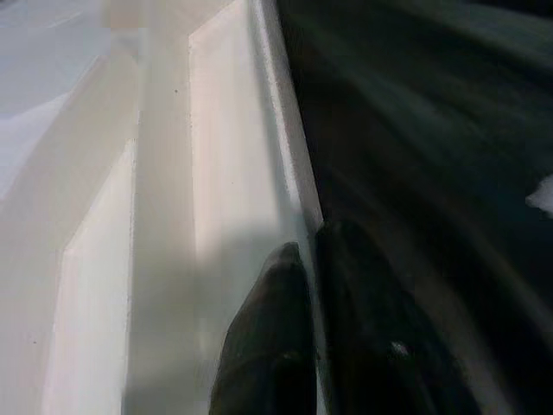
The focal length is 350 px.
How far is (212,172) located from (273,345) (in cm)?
11.1

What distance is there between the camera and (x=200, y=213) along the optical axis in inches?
6.07

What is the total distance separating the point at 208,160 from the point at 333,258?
0.102 meters

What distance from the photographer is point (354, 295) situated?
6.8cm

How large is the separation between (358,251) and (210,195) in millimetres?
93

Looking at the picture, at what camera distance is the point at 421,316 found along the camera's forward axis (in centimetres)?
6.2

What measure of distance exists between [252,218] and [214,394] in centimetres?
8.2

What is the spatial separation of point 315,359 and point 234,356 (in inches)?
0.67

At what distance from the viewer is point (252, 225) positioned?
5.37 inches

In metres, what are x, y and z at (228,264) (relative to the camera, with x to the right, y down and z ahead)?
(-0.019, 0.021, 0.134)

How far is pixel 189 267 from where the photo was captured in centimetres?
13.7

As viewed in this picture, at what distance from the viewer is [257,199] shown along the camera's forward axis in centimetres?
14.0

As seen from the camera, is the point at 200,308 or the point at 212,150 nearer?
the point at 200,308

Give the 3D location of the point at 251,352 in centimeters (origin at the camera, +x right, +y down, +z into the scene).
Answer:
(-0.5, 2.5, 6.1)

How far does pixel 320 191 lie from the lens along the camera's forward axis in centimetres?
11.8

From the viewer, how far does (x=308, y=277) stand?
8.7 cm

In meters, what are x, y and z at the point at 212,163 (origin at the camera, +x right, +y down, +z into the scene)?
(-0.031, -0.021, 0.163)

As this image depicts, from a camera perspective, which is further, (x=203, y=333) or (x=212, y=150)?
(x=212, y=150)

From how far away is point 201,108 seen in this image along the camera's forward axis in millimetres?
179

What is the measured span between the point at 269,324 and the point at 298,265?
19 millimetres
